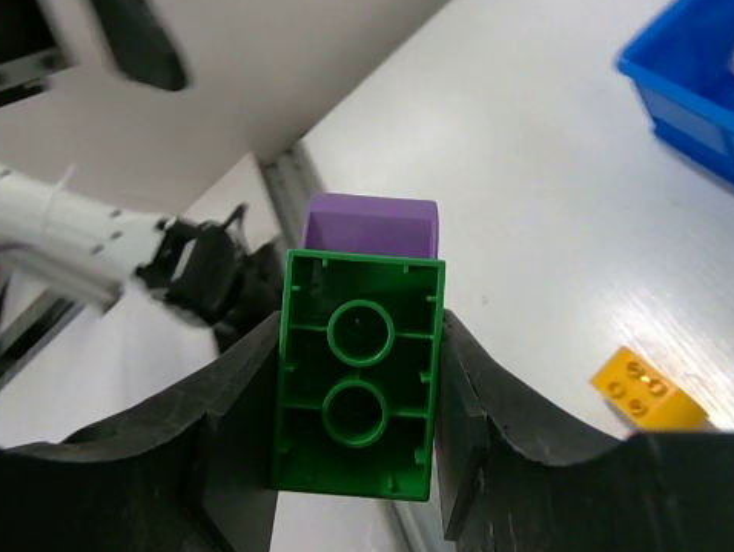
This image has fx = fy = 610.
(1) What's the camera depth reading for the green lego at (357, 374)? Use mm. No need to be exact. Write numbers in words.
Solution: One hundred twenty-one millimetres.
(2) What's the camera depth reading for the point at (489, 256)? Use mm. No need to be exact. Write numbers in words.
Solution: Five hundred eight millimetres.
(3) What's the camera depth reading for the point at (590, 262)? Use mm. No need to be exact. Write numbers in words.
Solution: Four hundred forty-six millimetres.
